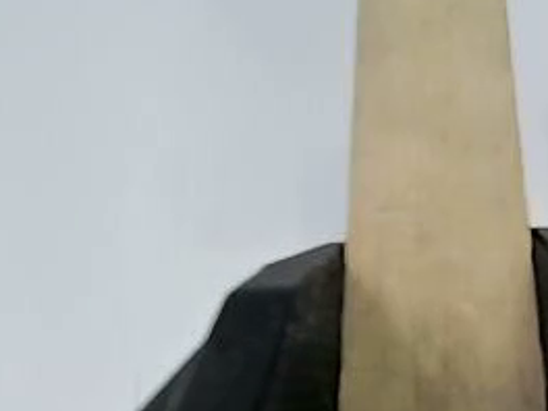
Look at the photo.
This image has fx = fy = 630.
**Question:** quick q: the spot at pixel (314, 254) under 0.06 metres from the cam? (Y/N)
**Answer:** N.

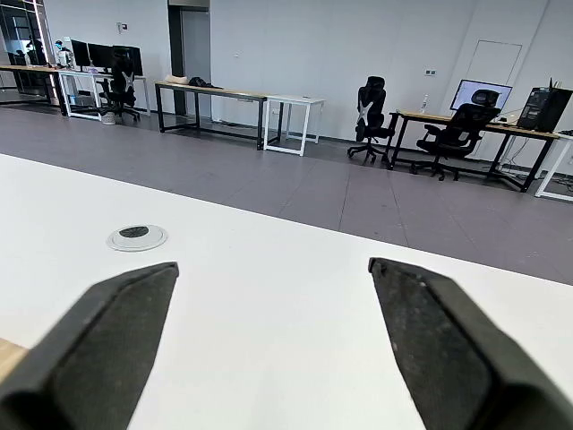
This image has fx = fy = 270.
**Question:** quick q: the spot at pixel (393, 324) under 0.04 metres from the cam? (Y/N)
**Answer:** N.

